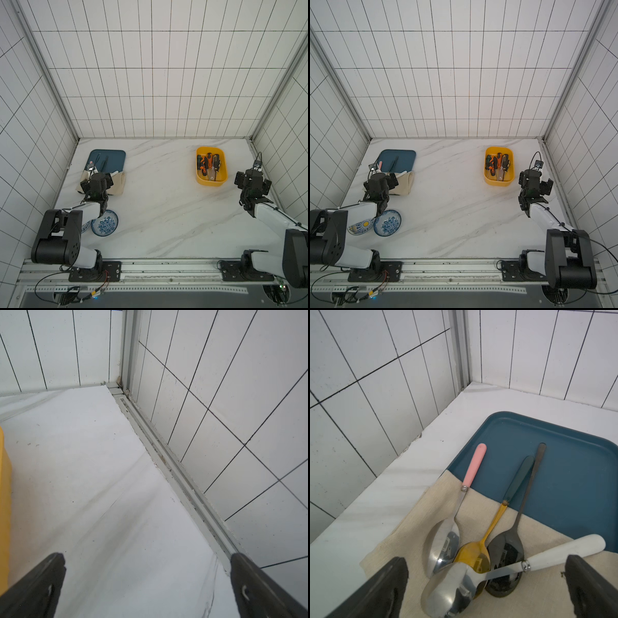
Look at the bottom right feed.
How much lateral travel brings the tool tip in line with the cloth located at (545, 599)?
0.061 meters right.
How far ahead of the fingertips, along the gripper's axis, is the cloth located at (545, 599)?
0.028 meters.
